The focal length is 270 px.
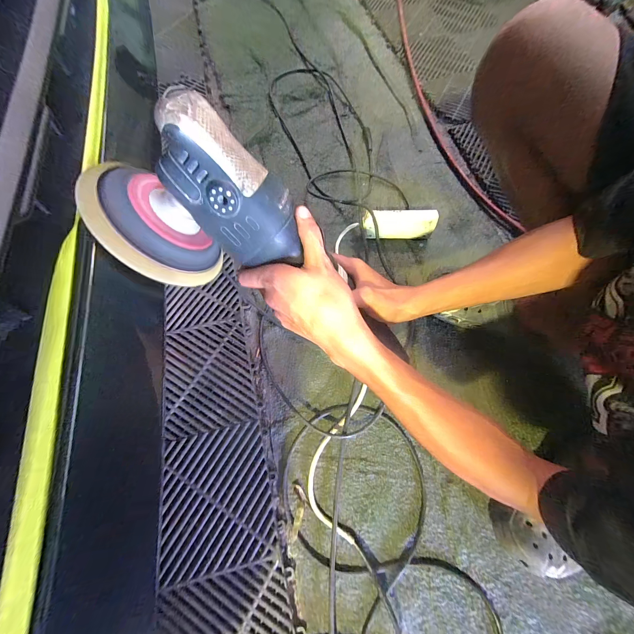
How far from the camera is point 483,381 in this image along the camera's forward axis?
1.719 ft

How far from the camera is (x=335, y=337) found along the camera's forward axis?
0.848 feet

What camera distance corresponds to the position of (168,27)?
895 millimetres

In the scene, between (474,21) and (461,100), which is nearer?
(461,100)

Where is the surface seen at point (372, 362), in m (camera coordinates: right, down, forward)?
(0.053, 0.044, 0.259)

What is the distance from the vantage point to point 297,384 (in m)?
0.518

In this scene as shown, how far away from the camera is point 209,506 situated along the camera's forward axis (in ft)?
1.424

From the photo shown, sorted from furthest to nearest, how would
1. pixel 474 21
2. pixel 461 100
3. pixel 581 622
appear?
pixel 474 21 > pixel 461 100 > pixel 581 622

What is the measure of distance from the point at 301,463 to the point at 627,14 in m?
1.647

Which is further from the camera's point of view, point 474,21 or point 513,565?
point 474,21

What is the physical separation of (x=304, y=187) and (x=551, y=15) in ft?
1.614

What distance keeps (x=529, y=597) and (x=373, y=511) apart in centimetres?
24.8

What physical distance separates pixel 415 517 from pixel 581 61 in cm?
62.8

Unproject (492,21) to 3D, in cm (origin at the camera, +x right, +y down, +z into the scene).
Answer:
(58.7, -99.1, 90.9)

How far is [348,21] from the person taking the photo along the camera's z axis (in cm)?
93.6

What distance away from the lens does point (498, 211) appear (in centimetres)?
65.5

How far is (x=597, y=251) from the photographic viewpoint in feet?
0.917

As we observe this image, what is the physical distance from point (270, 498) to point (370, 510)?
16.6cm

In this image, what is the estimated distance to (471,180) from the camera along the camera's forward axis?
691mm

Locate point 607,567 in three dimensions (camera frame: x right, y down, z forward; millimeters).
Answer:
(220, 190, 205)

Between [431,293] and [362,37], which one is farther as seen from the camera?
[362,37]

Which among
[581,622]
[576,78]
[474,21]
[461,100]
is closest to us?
[576,78]

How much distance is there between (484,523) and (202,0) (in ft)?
5.649
